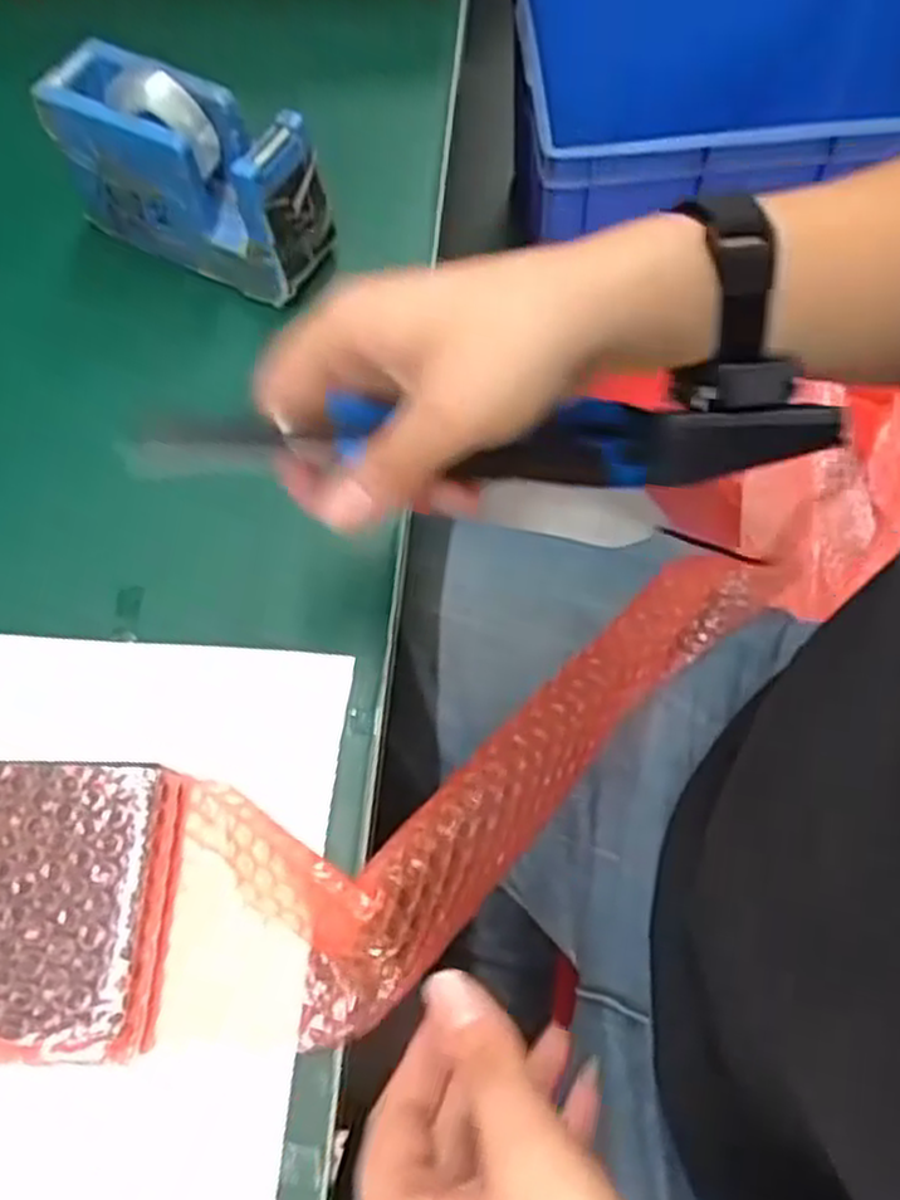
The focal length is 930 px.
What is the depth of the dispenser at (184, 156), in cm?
45.6
